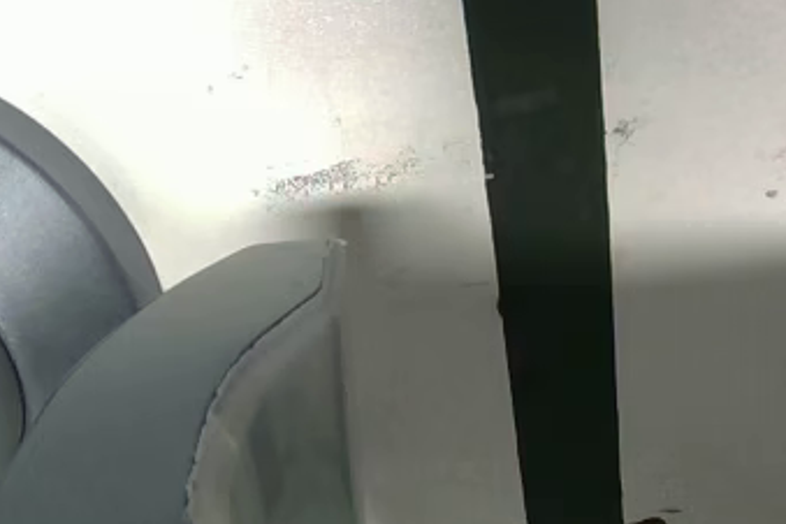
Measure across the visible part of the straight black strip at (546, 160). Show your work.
Physical size ≈ 1.9 cm
Edges: (484, 165), (602, 157)
Size in the image = √((602 − 484)² + (165 − 157)²) = 118 px
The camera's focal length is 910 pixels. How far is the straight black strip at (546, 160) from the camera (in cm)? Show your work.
Depth = focal length × physical size ÷ size in the image = 910 × 1.9 ÷ 118 = 14.7 cm
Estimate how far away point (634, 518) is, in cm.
19.0
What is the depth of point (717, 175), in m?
0.15
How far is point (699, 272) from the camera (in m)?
0.16
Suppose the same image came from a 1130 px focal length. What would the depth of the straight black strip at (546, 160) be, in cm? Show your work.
Depth = focal length × physical size ÷ size in the image = 1130 × 1.9 ÷ 118 = 18.2 cm
